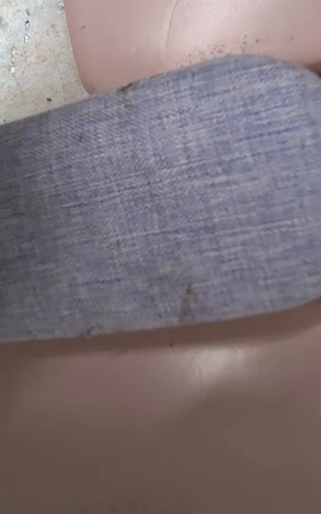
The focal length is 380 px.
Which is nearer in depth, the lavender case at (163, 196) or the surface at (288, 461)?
the lavender case at (163, 196)
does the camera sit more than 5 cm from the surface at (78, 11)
yes
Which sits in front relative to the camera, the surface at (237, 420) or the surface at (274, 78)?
the surface at (274, 78)
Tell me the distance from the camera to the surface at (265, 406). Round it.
11 cm
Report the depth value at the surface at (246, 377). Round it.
12 cm
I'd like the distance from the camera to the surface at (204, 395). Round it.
12 cm
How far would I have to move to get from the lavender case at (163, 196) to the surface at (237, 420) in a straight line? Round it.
7 cm
